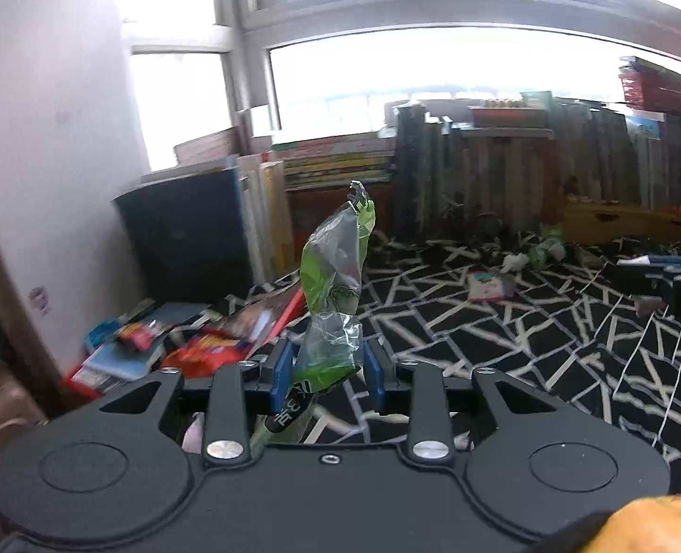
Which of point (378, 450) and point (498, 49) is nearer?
point (378, 450)

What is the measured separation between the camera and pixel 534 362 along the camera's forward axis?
39.7 centimetres

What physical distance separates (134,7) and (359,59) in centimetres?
59.1

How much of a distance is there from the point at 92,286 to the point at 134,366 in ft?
0.508

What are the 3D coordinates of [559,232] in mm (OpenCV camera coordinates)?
(439, -84, 601)

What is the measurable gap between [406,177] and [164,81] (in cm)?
56.2

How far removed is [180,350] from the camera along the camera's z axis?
37.7 centimetres

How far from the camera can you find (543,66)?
69.0 cm

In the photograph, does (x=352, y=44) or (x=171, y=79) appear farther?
(x=352, y=44)

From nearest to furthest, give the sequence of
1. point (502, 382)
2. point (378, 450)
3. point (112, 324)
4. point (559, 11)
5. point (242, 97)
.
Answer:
1. point (378, 450)
2. point (502, 382)
3. point (112, 324)
4. point (559, 11)
5. point (242, 97)

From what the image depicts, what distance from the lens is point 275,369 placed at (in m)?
0.105

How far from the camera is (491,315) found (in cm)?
49.6

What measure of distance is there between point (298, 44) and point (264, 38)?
0.098 m

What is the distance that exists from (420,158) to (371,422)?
0.517m

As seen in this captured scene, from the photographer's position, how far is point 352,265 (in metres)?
0.160

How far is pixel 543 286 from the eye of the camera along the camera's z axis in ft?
1.788

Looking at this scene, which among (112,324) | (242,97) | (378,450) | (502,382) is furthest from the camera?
(242,97)

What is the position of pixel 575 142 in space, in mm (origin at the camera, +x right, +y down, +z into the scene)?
(531, -293, 617)

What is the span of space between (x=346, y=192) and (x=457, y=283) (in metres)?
0.290

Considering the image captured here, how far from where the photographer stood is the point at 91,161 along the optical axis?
422 mm

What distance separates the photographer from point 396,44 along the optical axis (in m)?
0.770

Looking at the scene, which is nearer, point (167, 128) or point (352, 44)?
point (167, 128)

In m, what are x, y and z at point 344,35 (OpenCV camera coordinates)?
(0.015, -0.642, 0.784)
